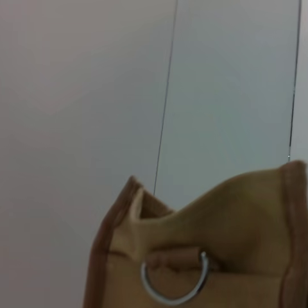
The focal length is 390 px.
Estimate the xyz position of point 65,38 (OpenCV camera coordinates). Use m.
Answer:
(-0.122, -0.159, 0.549)

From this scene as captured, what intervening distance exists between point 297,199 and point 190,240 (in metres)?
0.07

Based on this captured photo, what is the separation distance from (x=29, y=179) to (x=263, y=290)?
14.36 inches

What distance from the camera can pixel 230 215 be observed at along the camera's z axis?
0.22 meters

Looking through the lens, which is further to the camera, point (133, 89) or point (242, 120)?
point (242, 120)

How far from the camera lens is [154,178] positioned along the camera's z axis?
2.098 feet

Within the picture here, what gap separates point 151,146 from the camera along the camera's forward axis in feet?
2.10

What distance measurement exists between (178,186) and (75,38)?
28.9 centimetres

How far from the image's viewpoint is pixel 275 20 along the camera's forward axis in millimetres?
878

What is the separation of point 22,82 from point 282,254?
407mm

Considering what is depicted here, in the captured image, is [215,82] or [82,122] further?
[215,82]

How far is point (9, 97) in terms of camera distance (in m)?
0.50

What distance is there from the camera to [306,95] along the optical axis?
882 millimetres

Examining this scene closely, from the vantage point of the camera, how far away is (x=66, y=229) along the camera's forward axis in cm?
53.3

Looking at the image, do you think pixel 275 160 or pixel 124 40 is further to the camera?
pixel 275 160

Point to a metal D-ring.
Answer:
[174, 282]

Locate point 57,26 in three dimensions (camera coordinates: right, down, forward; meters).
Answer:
(-0.131, -0.174, 0.543)

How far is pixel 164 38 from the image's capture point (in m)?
0.67
